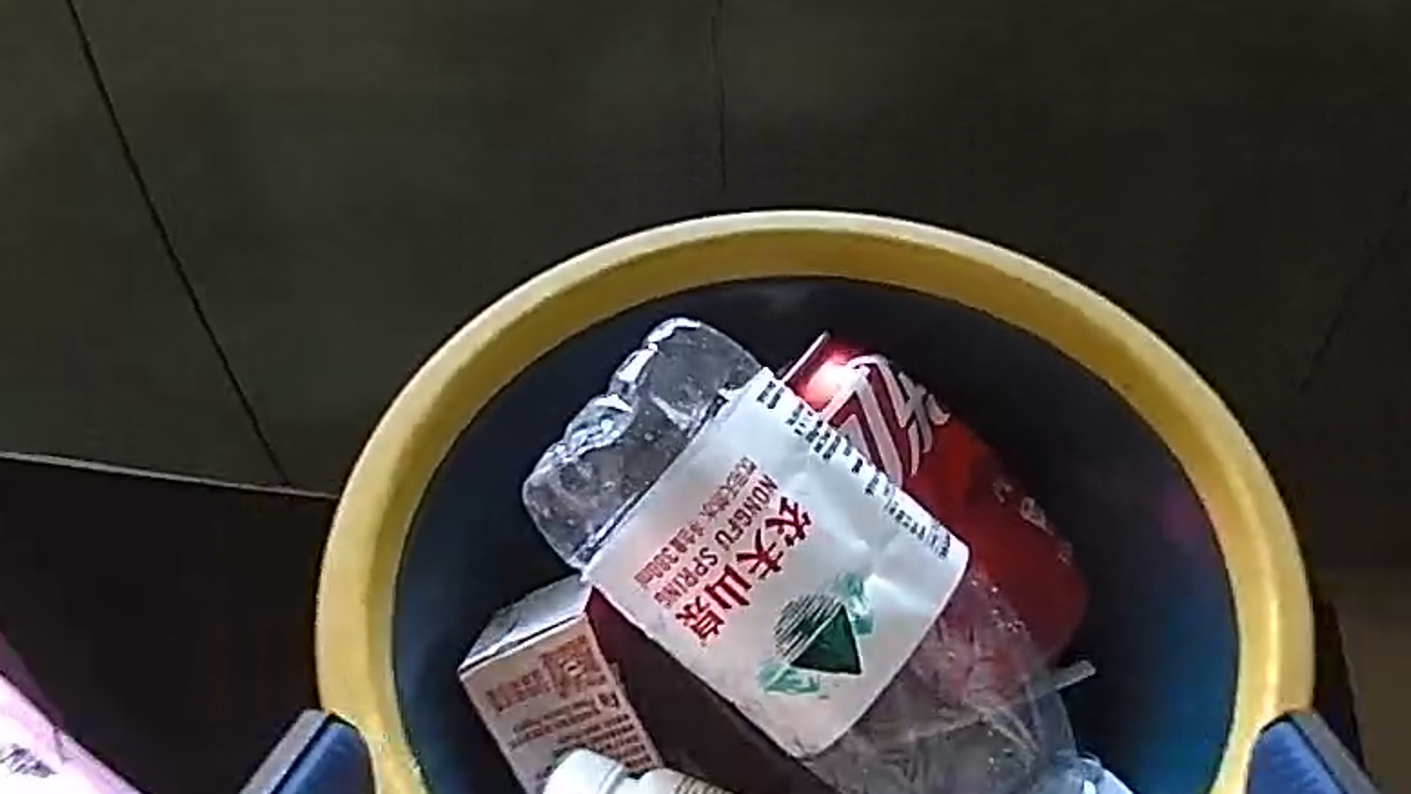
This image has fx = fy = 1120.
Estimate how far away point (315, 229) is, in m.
0.687
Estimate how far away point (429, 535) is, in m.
0.268
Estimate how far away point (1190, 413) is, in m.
0.283
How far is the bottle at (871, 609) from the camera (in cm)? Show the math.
Real size ≈ 6.4 cm
Edges: (767, 732), (944, 525)
Apparent size = √((944 − 767)² + (732 − 525)²) = 272 px
Depth = focal length × real size ÷ apparent size = 1120 × 6.4 ÷ 272 = 26.4 cm
